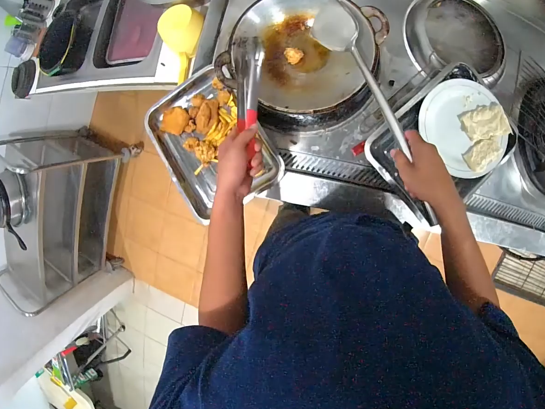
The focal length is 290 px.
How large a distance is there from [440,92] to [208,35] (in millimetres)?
598

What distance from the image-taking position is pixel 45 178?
919mm

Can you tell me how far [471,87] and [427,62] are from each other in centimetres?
14.7

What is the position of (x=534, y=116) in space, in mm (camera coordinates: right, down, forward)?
(724, -265, 514)

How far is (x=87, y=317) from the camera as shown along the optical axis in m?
1.349

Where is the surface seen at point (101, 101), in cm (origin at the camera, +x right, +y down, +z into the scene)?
(-107.0, -63.8, 144.8)

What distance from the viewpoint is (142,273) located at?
1.905 m

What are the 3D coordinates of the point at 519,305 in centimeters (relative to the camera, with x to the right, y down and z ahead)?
(184.4, 75.1, 143.8)

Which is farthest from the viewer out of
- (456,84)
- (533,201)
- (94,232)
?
(94,232)

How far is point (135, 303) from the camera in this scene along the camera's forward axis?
1833 millimetres

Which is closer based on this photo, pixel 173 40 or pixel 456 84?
pixel 456 84

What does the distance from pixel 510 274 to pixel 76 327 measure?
2742 mm

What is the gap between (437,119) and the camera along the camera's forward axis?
1.745 feet

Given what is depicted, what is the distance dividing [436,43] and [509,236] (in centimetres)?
57.3

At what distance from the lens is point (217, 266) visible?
46.2cm

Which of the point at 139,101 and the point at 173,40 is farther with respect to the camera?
the point at 139,101

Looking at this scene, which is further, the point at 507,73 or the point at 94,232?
the point at 94,232

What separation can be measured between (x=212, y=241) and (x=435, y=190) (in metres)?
0.366

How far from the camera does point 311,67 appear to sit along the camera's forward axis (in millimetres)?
635

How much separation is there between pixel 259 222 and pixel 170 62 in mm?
962

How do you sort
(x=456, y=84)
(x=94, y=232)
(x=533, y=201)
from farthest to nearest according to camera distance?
(x=94, y=232), (x=533, y=201), (x=456, y=84)

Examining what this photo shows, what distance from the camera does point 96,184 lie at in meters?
1.382

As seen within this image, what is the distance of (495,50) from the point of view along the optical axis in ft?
1.657
